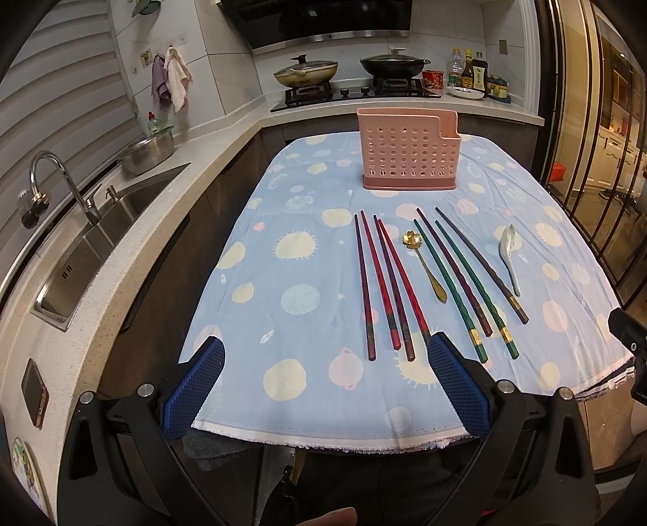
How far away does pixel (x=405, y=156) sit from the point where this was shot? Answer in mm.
391
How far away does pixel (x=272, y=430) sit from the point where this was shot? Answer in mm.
195
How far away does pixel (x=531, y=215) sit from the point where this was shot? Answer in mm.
341
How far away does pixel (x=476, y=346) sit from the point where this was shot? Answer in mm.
215
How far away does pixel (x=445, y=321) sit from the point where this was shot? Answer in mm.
248
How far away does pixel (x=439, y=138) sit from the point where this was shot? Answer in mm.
356
